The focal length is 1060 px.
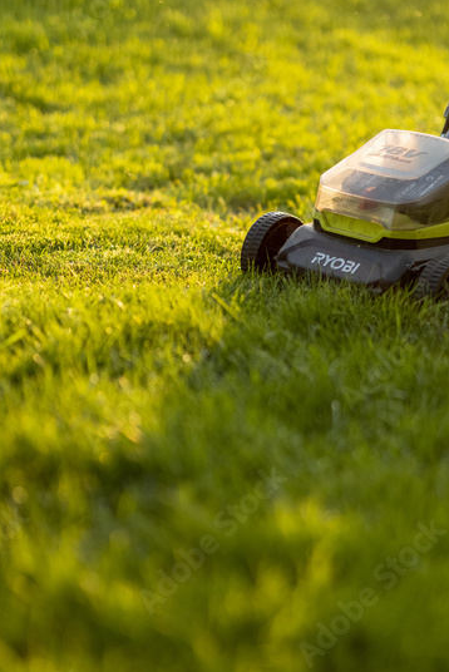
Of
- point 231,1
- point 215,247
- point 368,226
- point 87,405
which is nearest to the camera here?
point 87,405

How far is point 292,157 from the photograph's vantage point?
907cm

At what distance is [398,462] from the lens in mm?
2802

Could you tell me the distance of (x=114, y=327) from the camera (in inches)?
157

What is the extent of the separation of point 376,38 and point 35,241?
9.59 m

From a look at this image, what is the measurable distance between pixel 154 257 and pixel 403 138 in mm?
1509

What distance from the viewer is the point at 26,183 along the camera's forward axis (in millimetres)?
7651

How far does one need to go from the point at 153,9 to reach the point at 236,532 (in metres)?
12.1

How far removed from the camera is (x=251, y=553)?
234cm

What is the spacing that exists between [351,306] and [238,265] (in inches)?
45.4

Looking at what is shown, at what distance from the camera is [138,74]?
11292mm

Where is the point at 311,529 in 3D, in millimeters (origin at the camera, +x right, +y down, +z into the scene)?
(194, 431, 2339)

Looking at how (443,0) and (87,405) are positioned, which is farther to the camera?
(443,0)

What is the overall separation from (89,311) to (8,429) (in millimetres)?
1310

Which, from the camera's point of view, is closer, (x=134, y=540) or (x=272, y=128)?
(x=134, y=540)

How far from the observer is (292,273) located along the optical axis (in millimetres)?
4750

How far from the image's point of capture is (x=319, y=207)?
4.77 meters

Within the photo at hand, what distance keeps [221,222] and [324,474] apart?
4.36m

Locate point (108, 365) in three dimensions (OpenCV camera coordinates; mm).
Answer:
(-395, 102, 3641)

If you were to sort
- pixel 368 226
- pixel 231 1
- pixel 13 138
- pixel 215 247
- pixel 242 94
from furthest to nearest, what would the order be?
1. pixel 231 1
2. pixel 242 94
3. pixel 13 138
4. pixel 215 247
5. pixel 368 226

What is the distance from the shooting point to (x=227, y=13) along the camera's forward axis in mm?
13876

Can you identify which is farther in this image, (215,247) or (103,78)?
(103,78)

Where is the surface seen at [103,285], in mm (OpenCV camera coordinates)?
(-534, -223, 4738)
